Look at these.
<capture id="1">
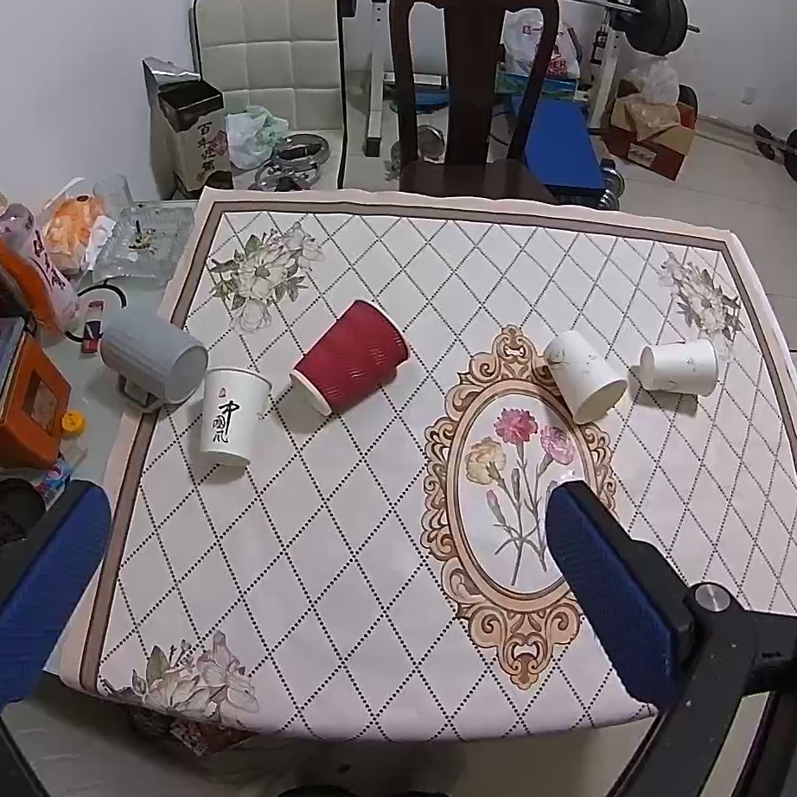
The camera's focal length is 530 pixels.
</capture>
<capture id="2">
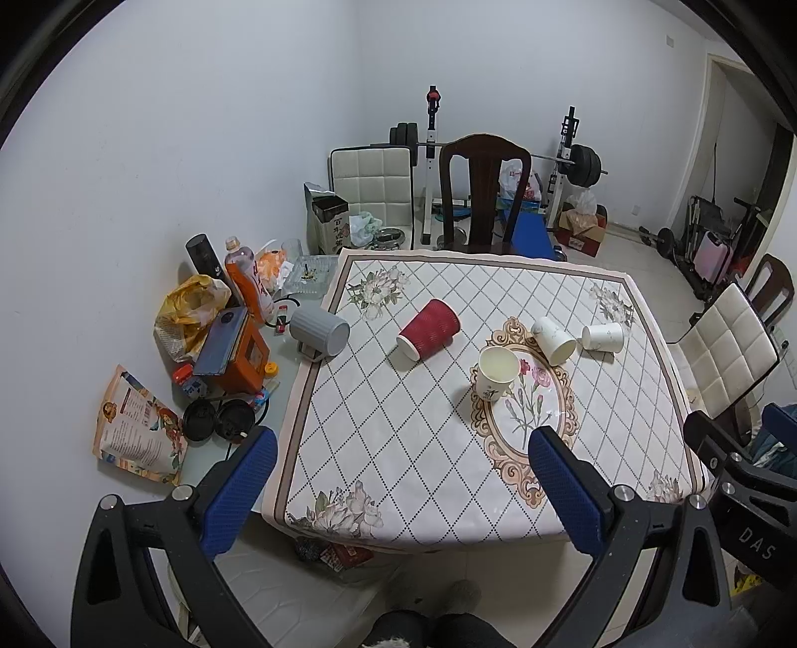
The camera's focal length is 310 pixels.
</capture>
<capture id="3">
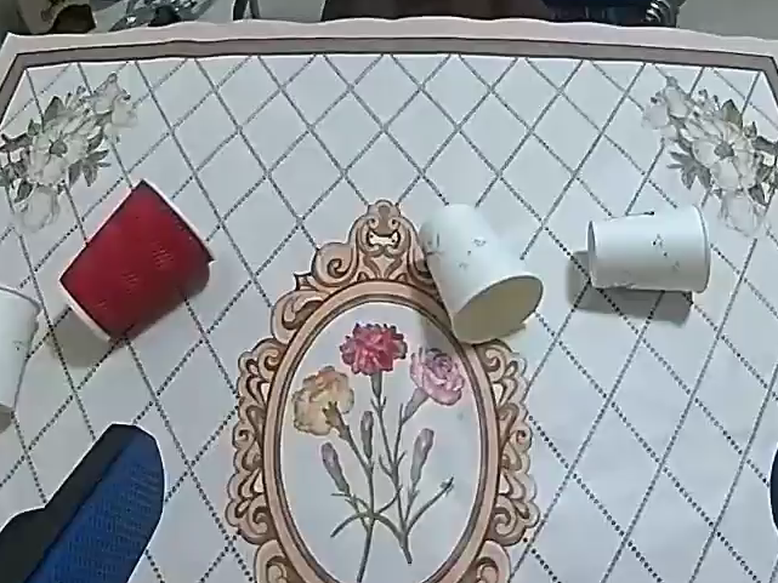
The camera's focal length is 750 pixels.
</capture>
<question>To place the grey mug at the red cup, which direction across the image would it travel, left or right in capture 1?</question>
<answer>right</answer>
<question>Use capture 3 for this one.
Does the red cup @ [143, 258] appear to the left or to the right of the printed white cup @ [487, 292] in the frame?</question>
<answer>left</answer>
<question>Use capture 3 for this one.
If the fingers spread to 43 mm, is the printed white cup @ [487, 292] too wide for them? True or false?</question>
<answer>True.</answer>
